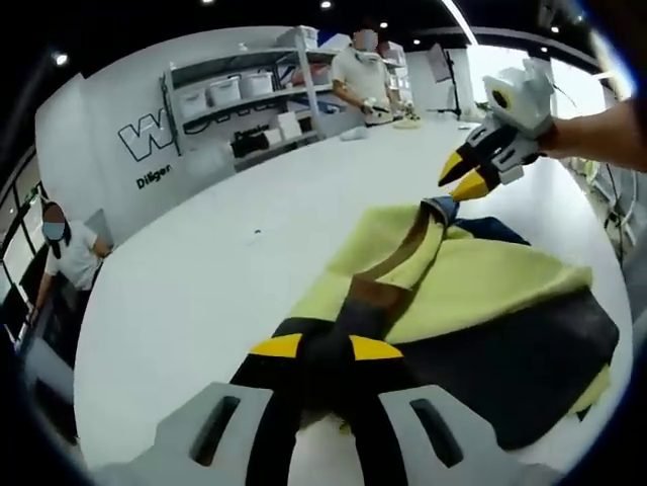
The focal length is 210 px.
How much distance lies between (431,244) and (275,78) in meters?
3.091

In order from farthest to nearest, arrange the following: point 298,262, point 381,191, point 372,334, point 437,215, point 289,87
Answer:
point 289,87 > point 381,191 > point 298,262 > point 437,215 > point 372,334

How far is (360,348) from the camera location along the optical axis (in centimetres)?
9.1

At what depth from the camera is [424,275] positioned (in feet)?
0.567

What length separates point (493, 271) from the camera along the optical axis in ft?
0.474

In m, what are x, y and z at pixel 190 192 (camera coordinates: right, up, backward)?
(-1.026, 0.370, -1.335)

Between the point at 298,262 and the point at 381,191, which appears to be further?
the point at 381,191

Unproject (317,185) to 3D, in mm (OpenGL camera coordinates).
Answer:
(-22, 123, -457)

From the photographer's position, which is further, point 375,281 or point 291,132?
point 291,132

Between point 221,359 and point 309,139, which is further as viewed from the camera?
point 309,139

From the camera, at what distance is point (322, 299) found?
0.162 metres

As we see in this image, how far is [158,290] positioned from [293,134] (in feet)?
7.504

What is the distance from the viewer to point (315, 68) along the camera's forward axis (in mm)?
2385

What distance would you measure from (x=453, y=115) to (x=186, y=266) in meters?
2.157

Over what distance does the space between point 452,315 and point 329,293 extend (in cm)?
9.8

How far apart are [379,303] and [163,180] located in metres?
2.498

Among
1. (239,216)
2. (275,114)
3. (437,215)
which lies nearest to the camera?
(437,215)

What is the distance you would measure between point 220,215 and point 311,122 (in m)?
2.314

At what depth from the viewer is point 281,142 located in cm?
200.3

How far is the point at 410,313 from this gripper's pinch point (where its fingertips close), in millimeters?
69

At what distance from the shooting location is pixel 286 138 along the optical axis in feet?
6.899

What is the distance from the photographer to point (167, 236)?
43.9cm

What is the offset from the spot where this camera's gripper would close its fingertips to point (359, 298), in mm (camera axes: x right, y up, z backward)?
(26, 10, -29)

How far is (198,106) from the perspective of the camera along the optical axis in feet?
4.399

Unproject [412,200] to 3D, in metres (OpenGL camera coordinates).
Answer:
(0.134, 0.066, -0.318)

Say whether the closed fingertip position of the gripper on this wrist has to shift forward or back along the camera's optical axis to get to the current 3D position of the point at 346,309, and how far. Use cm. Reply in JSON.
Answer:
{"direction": "forward", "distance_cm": 2.4}

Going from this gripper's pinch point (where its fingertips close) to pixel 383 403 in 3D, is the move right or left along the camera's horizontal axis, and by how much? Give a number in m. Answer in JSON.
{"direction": "right", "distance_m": 0.020}
